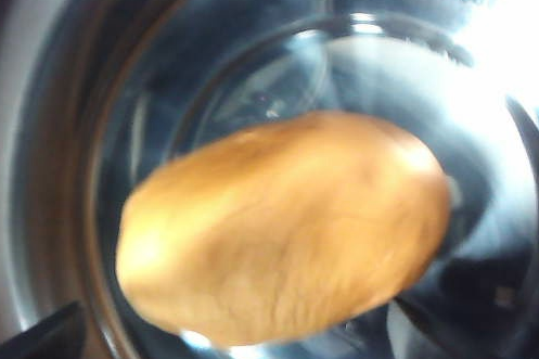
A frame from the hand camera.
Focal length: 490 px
How much lateral travel brings the tool tip in line with the orange-brown potato in meters? Reply in plain English.
It comes to 0.011 meters to the right.
which way in the cam pic up or down so the jaws face the orange-brown potato
Reply in plain English.
Up in the wrist-cam view.
